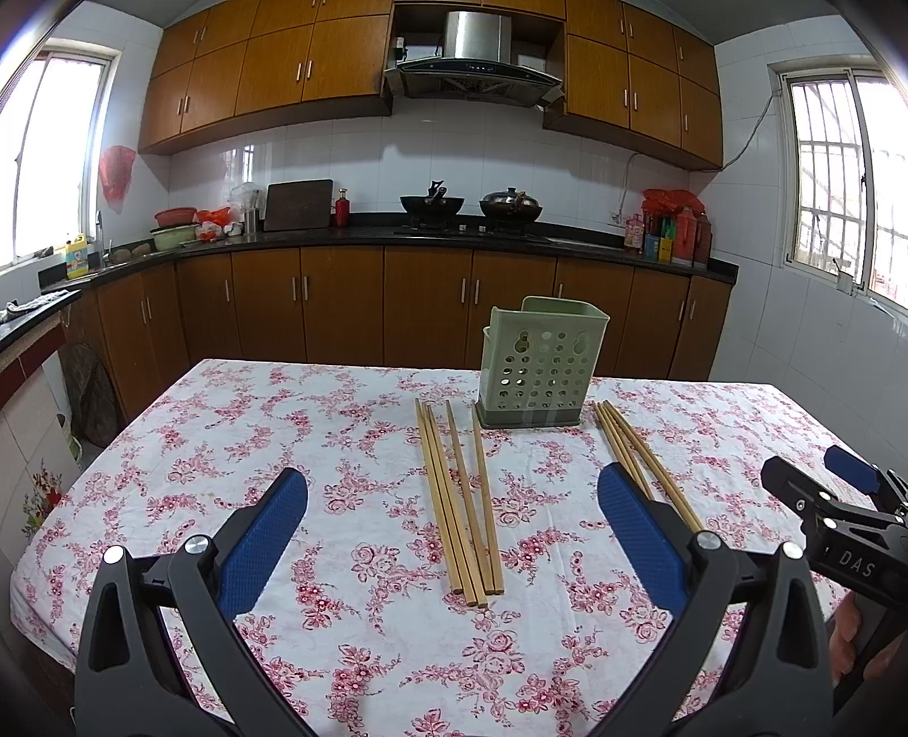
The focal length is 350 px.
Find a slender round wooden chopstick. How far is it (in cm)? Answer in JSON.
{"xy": [455, 439], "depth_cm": 37.4}
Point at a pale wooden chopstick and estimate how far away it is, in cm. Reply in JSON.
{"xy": [474, 594], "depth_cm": 20.4}
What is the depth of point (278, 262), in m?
1.378
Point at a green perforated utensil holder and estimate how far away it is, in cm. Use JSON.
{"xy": [540, 351], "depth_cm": 36.6}
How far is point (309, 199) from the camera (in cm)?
172.2
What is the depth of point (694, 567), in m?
0.058
